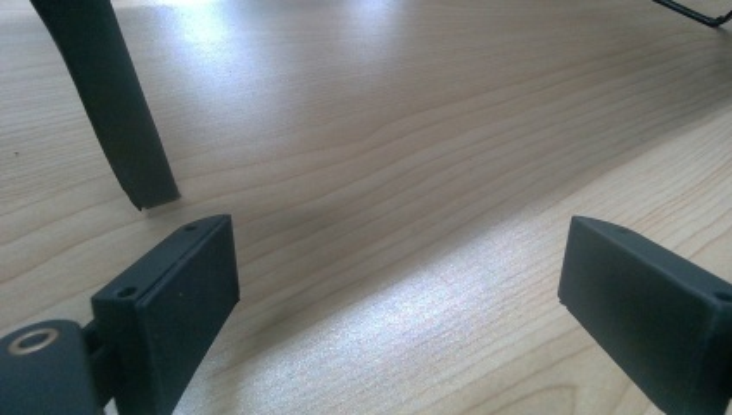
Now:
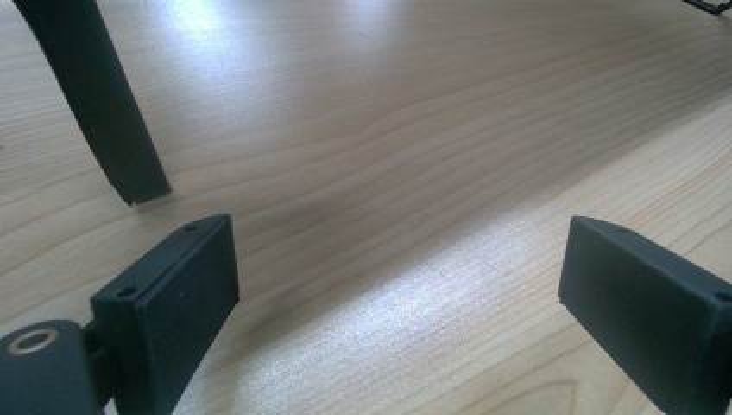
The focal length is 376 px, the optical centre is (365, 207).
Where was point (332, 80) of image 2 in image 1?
[336, 90]
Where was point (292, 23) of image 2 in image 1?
[298, 35]
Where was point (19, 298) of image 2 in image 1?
[33, 299]
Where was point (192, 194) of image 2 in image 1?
[200, 199]
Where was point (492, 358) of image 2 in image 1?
[493, 362]
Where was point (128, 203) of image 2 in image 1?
[138, 208]
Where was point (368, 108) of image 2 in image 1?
[372, 117]
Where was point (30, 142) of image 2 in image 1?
[44, 149]
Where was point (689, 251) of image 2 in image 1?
[690, 258]
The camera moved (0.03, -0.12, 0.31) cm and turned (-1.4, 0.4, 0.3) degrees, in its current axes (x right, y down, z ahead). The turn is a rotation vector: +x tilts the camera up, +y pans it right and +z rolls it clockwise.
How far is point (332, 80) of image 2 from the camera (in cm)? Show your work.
Same point in image 1: (336, 90)
Lens distortion: small
Corrected for the turn = (336, 90) rotated by (1.4, -0.4, -0.3) degrees = (332, 80)
Disparity in x = 332 - 332 = 0 px, too small to triangulate
Depth by eye ≈ 19.0 cm
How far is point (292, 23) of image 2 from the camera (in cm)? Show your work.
Same point in image 1: (298, 35)
Lens distortion: small
Corrected for the turn = (298, 35) rotated by (1.4, -0.4, -0.3) degrees = (294, 24)
Disparity in x = 294 - 292 = 2 px, too small to triangulate
Depth by eye ≈ 21.9 cm
